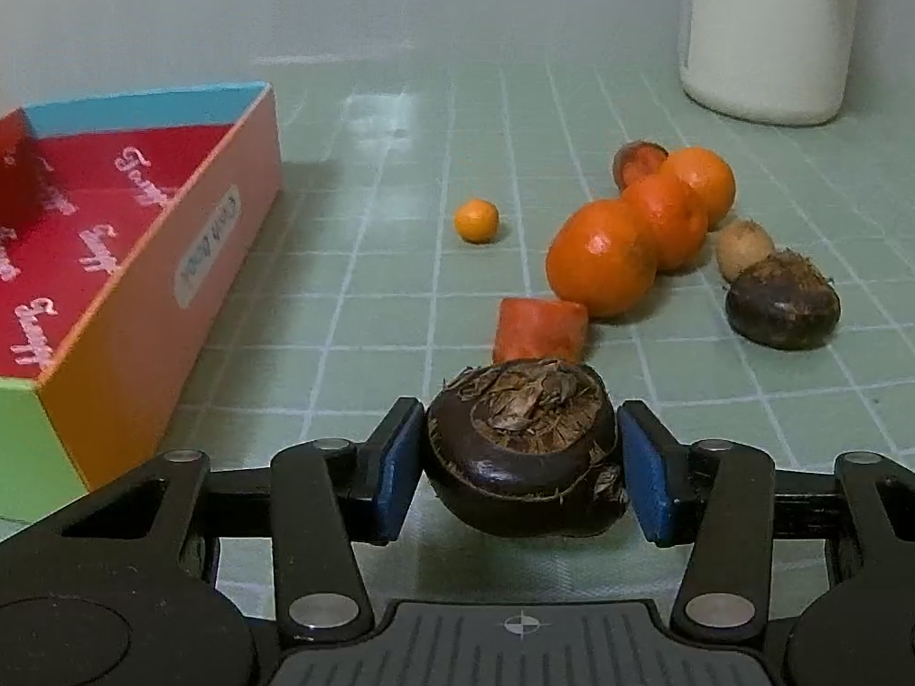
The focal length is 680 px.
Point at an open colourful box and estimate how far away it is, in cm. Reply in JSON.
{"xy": [27, 243], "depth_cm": 28.7}
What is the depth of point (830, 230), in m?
0.319
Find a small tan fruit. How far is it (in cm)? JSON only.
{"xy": [745, 248], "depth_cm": 26.0}
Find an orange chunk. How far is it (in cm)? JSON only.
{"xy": [539, 329], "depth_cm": 21.9}
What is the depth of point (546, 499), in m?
0.123
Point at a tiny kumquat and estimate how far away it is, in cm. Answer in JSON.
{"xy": [476, 220], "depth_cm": 29.6}
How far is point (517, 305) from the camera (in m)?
0.225
